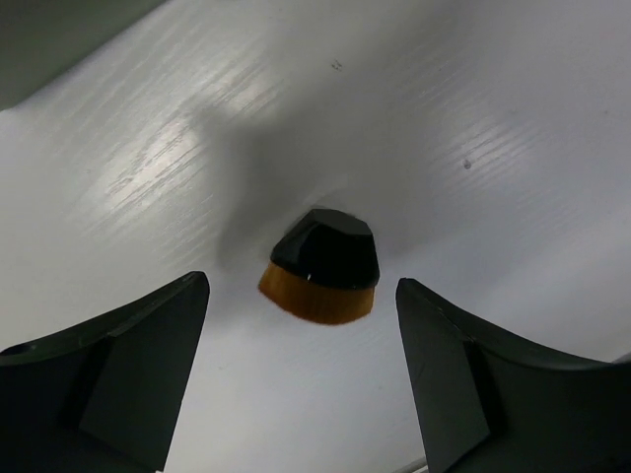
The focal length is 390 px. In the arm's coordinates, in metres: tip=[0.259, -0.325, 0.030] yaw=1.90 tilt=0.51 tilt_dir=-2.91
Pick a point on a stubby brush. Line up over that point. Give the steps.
Stubby brush: at (323, 268)
Going straight down, the gripper lands at: (299, 283)
Error right in the image ≈ 0.009 m
Error up in the image ≈ 0.011 m
Image right, in the arm's axes = (cos(yaw), sin(yaw)) = (cos(1.90), sin(1.90)) = (-0.323, 0.946)
Image up, in the arm's axes = (-sin(yaw), cos(yaw)) = (-0.946, -0.323)
Move = error right × image right + error up × image up = 0.009 × (-0.323, 0.946) + 0.011 × (-0.946, -0.323) = (-0.013, 0.005) m
Target = tip + move = (0.259, -0.325) + (-0.013, 0.005) = (0.246, -0.320) m
Length of the move = √((-0.013)² + 0.005²) = 0.014 m
Already lined up (within 0.02 m)? 0.014 < 0.02, so yes
